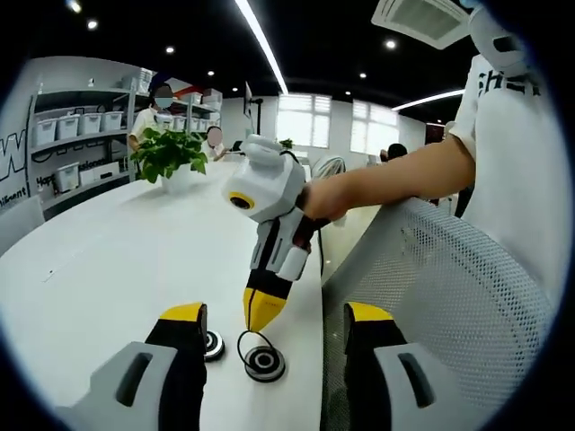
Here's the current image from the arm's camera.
Seen from the camera, the metal wheel at (265, 363) lies at a depth of 5.9 in.
Comparing how far the spot at pixel (281, 99) and the spot at pixel (229, 215) are from the camera, the farther is the spot at pixel (281, 99).
A string stretched from the spot at pixel (431, 178) to the metal wheel at (265, 363) would measure 11.4 in.
A straight line from the spot at pixel (229, 215) to the spot at pixel (281, 99) would be 229.6 in long.
The depth at the spot at pixel (305, 380) is 5.8 in.
The spot at pixel (189, 123) is at a depth of 115.0 in.
Measured from the camera, the spot at pixel (431, 178) is 7.3 in away.
From the look of it, the spot at pixel (213, 274) is 11.9 in from the camera.
